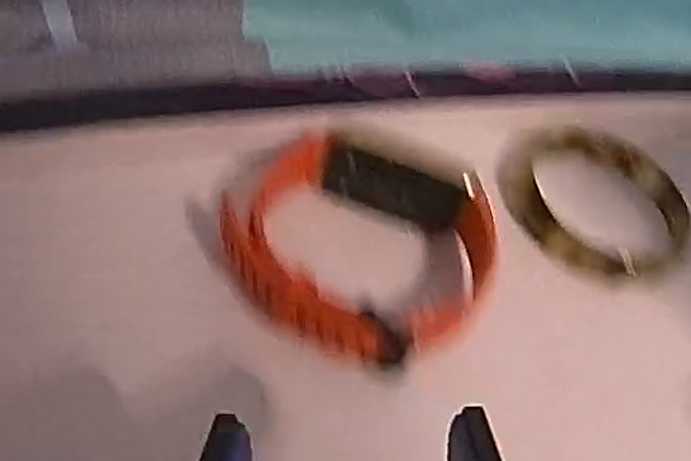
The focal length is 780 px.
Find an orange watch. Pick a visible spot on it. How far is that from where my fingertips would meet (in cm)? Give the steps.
Where the fingertips would meet: at (346, 439), depth ≈ 13.1 cm
Orange watch: at (373, 177), depth ≈ 21.3 cm
Ahead = object depth − fingertip depth = 21.3 − 13.1 = 8.2 cm
Right of the fingertips ≈ 0.7 cm
Down from the fingertips ≈ -5.1 cm
Distance = √(ahead² + right² + down²) = √(8.2² + 0.7² + (-5.1)²) = 9.7 cm
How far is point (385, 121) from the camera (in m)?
0.232
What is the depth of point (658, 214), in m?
0.252
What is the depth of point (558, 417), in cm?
19.2
